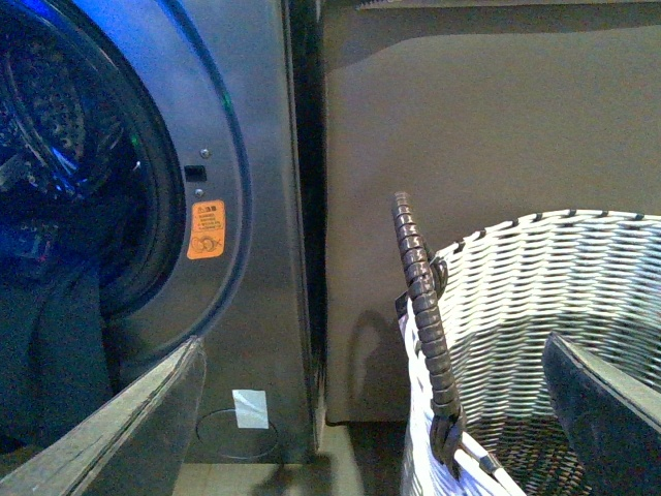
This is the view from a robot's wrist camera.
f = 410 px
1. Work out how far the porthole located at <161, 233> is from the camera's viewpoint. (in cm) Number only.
40.8
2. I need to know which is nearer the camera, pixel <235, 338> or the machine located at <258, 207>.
machine located at <258, 207>
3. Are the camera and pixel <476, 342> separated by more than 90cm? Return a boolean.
False
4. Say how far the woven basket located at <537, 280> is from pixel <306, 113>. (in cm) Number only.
28.0
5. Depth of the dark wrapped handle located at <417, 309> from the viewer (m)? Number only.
0.196
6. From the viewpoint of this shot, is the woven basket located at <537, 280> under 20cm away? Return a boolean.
False
